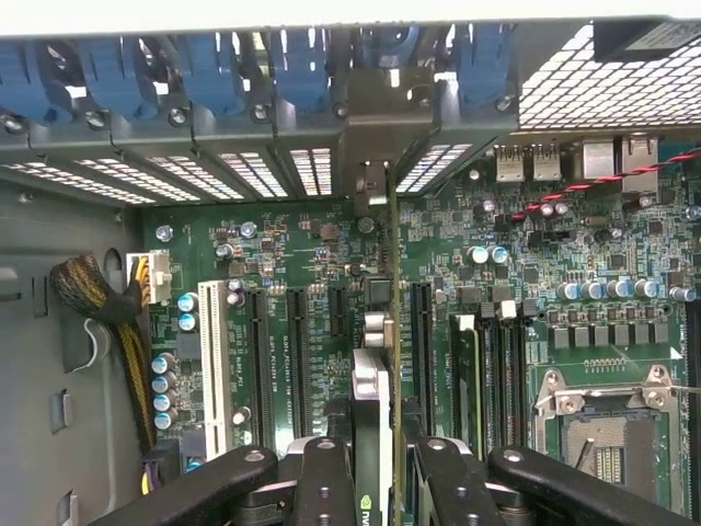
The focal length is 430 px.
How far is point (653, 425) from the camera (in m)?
0.221
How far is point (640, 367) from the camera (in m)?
0.222
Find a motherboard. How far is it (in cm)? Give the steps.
Location: (541, 323)
Edges: (150, 329), (690, 338)
Apparent size = sqrt((690 - 150)^2 + (338 - 329)^2) = 540 px
Actual size ≈ 27.8 cm
Distance = focal length * actual size / apparent size = 430 * 27.8 / 540 = 22.1 cm
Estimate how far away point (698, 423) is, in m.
0.223
